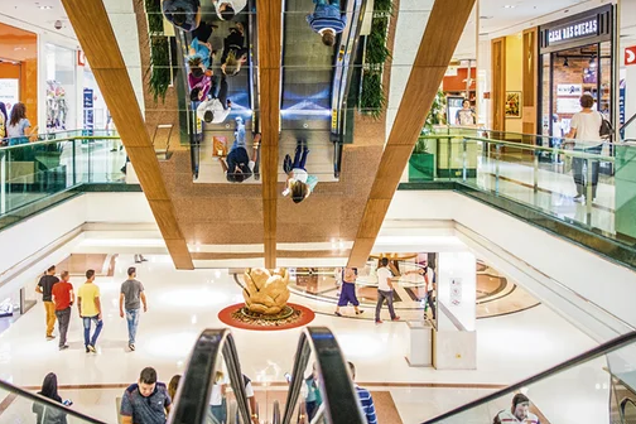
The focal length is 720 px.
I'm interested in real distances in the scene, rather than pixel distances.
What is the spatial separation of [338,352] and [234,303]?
51.1 ft

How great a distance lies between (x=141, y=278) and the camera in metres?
20.4

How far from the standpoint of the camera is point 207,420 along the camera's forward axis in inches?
77.5

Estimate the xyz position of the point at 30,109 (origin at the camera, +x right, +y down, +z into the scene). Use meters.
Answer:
(-8.34, -3.00, 20.53)

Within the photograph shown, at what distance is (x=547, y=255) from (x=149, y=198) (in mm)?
4922

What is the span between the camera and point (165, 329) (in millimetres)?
14975

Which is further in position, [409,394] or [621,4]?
[409,394]

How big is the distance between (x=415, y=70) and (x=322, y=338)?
4417mm

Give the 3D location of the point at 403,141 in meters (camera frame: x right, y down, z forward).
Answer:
(0.92, -0.76, 7.96)

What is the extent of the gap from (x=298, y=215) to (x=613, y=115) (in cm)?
505

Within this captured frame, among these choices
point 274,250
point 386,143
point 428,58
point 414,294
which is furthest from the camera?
point 414,294

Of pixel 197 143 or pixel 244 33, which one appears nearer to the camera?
pixel 244 33

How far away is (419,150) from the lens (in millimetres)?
12894

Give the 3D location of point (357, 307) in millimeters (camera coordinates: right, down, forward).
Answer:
(932, 2258, 17115)

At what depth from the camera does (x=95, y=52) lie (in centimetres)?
599

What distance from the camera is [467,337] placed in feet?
43.7

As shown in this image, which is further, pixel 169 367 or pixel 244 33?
pixel 169 367

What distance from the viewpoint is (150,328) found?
1508 cm

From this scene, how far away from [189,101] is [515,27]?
1803 centimetres

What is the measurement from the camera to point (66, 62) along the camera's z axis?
80.9ft

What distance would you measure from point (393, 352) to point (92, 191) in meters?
6.44

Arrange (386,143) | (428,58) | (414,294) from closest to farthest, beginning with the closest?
1. (428,58)
2. (386,143)
3. (414,294)

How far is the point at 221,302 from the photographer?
1784cm
